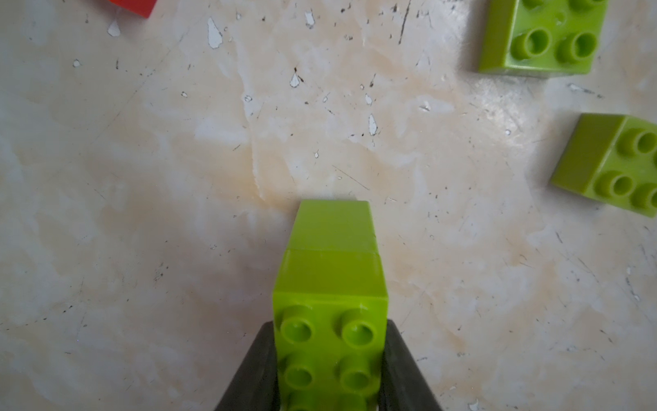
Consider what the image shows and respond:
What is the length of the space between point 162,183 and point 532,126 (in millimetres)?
175

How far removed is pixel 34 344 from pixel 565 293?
0.979ft

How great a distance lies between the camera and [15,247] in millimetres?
144

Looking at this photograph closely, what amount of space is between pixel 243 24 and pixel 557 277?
19.0 centimetres

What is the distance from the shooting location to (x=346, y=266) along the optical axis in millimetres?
86

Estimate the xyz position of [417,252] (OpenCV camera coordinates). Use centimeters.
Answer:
(4.5, 2.2, 14.2)

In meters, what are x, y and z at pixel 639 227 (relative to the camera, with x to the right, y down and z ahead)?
(0.151, 0.010, 0.137)

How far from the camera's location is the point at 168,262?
146mm

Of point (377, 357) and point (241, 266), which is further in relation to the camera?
point (241, 266)

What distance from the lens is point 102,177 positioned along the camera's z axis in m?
0.132

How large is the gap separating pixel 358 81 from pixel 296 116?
0.031 meters

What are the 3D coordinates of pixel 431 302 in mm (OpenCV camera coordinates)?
(55, 48, 151)

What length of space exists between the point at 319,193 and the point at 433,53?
3.01 inches

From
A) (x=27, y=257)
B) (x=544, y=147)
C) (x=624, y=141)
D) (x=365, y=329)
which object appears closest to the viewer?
(x=365, y=329)

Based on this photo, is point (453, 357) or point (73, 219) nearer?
point (73, 219)

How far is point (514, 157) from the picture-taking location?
126 millimetres

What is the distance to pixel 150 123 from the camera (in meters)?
0.123

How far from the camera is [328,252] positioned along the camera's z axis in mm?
92

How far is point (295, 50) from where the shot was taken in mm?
113

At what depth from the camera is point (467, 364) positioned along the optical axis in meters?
0.163

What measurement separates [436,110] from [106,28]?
14.8cm

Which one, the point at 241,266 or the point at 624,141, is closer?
the point at 624,141

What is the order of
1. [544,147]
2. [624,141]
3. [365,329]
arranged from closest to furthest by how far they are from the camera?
[365,329] → [624,141] → [544,147]
